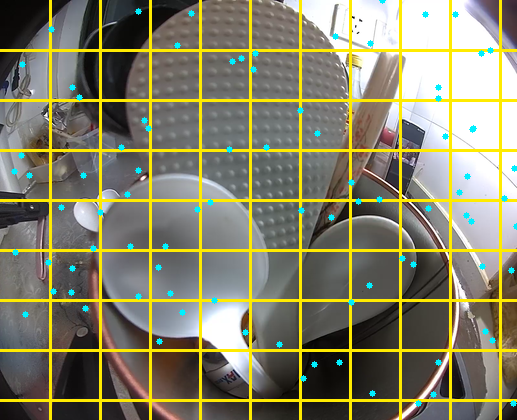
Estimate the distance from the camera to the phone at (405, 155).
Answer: ~307mm
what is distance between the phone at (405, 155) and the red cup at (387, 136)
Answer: ~54mm
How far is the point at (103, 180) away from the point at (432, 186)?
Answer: ~675mm
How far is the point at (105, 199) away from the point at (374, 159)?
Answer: ~496mm
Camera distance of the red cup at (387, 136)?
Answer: ~325mm
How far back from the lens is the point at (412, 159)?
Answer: ~311mm
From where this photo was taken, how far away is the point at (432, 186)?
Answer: ~307mm
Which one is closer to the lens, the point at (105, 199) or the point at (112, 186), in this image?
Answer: the point at (105, 199)
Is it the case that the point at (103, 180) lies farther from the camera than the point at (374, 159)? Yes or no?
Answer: no
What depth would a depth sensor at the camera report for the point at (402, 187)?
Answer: ~348mm
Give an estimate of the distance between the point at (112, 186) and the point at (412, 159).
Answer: ~584mm
